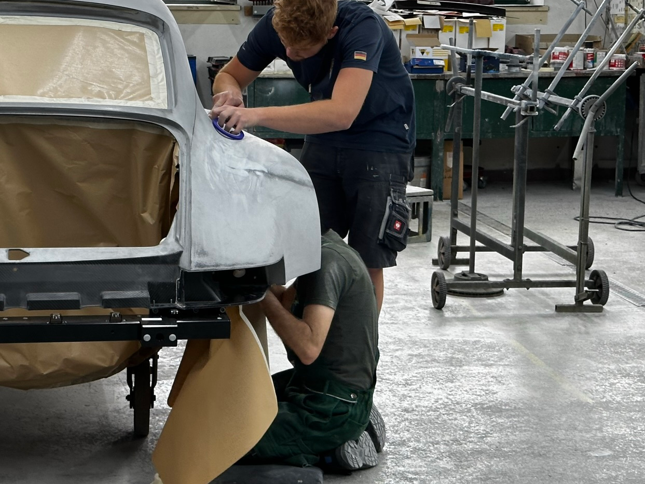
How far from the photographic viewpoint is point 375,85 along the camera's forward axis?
425cm

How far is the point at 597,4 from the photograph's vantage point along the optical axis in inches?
397

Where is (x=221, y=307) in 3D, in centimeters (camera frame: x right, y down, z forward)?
(-28, 18, 304)

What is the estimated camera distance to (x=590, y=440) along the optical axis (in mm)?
4069

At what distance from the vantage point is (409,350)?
16.8 ft

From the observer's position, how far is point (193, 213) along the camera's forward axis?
119 inches

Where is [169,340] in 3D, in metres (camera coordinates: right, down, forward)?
(-0.42, 0.27, 2.95)

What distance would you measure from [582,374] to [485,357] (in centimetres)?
44

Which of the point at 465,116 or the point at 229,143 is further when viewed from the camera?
the point at 465,116

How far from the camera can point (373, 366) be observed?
3610mm

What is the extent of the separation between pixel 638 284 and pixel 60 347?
4.04 metres

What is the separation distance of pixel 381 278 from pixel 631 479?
1.28m

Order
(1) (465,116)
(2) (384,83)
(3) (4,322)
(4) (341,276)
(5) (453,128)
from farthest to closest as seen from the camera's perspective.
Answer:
(1) (465,116) > (5) (453,128) > (2) (384,83) > (4) (341,276) > (3) (4,322)

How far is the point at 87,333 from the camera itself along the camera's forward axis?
291 centimetres

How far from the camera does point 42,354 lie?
11.2 ft

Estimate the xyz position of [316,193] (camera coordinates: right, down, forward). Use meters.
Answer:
(-0.02, -0.20, 4.37)

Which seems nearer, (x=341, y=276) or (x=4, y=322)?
(x=4, y=322)

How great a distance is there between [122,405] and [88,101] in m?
1.57

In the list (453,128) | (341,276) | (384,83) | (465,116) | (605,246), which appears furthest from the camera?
(465,116)

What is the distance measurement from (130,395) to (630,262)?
4.04 meters

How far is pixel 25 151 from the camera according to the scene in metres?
3.49

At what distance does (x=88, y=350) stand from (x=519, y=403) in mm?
1849

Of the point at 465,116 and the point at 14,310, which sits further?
the point at 465,116
